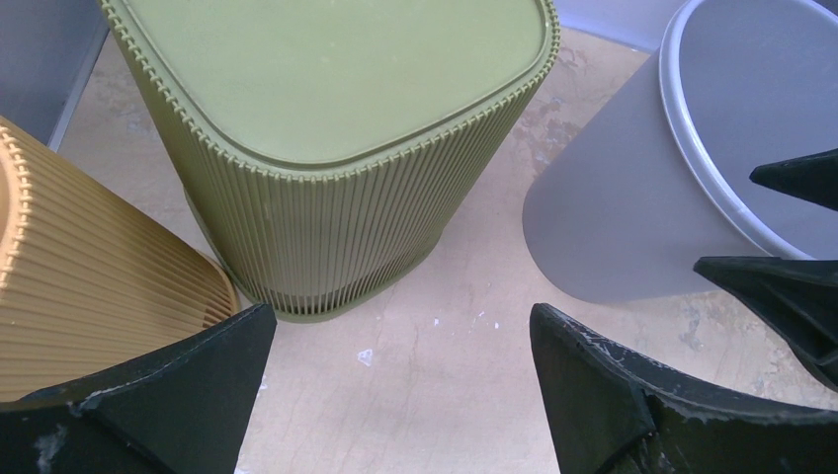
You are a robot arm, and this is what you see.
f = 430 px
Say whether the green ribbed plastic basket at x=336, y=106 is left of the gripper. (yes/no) Yes.
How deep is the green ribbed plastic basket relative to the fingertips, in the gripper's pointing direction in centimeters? Around 8.1 cm.
